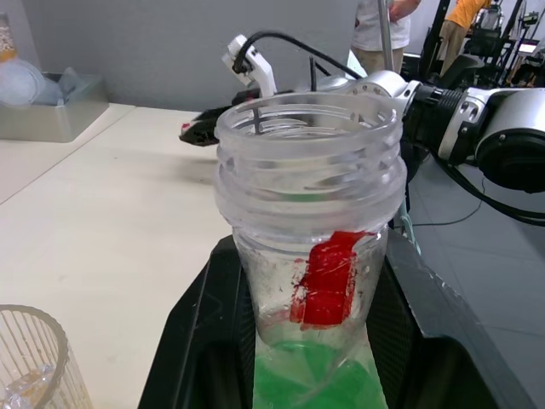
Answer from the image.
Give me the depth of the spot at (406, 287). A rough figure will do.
around 6 cm
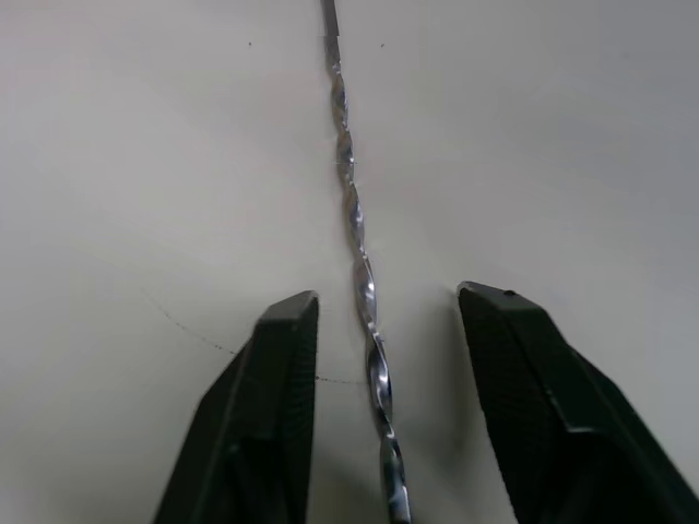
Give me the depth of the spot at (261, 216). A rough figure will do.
around 12 cm
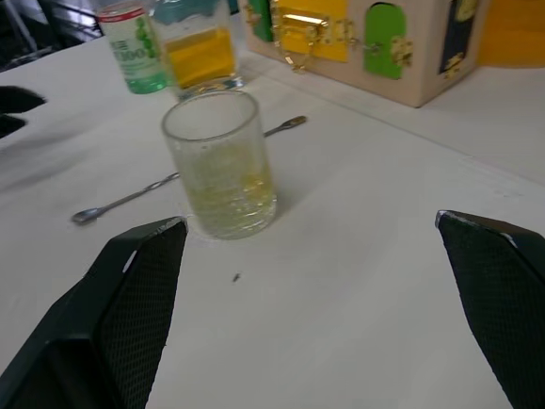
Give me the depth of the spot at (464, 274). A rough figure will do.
around 9 cm
